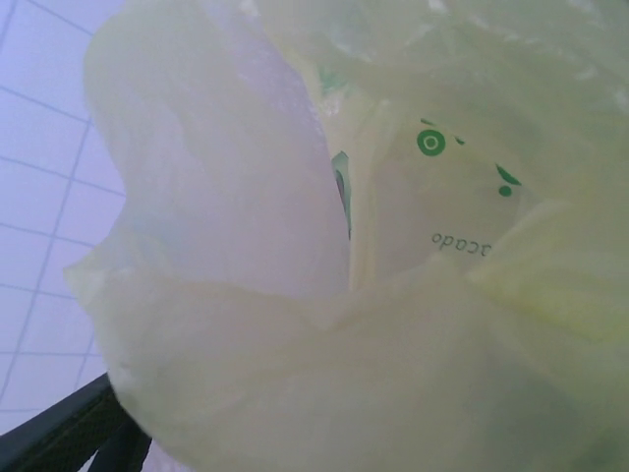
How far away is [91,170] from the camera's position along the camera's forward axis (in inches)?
15.84

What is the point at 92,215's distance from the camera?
41.9cm

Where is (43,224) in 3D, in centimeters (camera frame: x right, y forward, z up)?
(-28.0, 39.6, 1.4)

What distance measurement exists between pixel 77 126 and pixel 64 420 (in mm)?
399

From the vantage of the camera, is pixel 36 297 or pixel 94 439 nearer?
pixel 94 439

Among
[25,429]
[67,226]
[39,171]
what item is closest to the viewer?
[25,429]

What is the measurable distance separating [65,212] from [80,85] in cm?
13.1

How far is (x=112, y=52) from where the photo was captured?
0.363 m

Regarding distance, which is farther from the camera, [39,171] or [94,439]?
[39,171]

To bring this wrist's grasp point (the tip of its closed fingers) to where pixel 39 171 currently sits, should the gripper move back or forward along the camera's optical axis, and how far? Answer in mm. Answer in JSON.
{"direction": "forward", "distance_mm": 283}

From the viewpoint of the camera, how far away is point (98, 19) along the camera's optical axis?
36.1 cm

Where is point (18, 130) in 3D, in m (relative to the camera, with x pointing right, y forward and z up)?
(-0.277, 0.357, 0.101)

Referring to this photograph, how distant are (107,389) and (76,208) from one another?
0.399 meters

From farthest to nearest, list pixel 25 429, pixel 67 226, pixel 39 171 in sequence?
pixel 67 226 > pixel 39 171 > pixel 25 429

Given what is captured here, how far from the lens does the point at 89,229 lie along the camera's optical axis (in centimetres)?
42.2

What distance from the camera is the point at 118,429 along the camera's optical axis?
0.269ft

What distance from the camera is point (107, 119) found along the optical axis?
0.383 m

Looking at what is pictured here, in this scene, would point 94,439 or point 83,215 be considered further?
point 83,215

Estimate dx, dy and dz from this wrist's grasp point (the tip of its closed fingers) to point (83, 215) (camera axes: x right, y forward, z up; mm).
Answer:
(-251, 318, 57)

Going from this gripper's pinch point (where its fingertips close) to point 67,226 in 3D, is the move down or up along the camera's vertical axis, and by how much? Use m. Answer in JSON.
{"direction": "up", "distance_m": 0.045}

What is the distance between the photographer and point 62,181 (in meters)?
0.392

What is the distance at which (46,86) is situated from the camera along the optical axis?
0.357m

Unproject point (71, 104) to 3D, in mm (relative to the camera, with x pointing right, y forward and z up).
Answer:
(-237, 373, 130)

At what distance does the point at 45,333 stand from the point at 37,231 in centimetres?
12.4

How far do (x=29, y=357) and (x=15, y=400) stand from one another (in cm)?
5.8

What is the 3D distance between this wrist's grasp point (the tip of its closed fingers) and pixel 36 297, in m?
0.443
